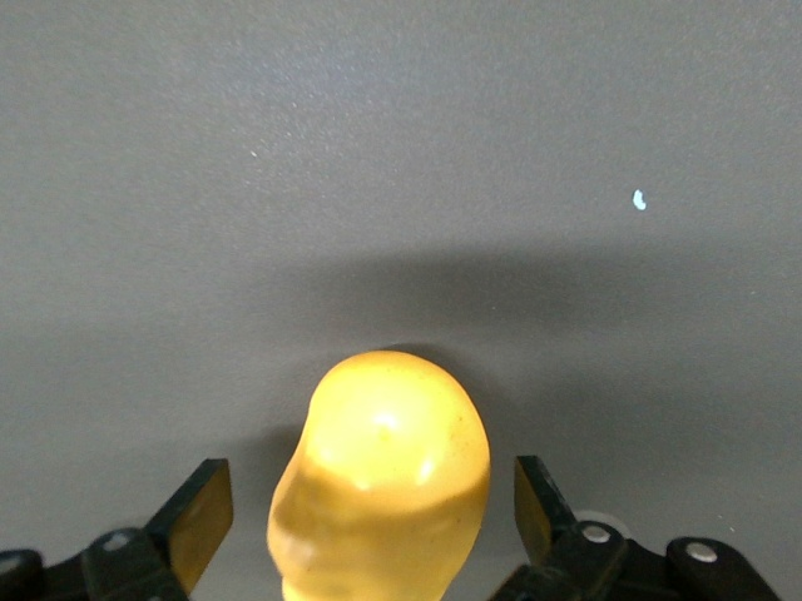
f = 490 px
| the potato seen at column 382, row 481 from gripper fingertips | 0.037 metres |
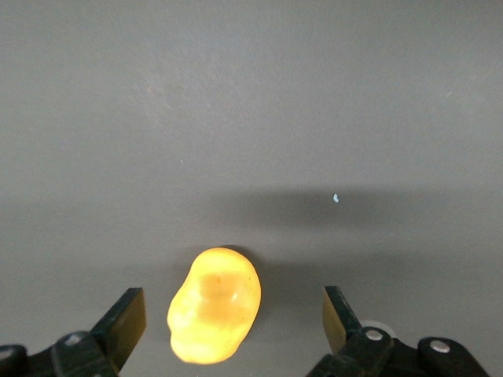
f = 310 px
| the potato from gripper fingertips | 0.062 metres |
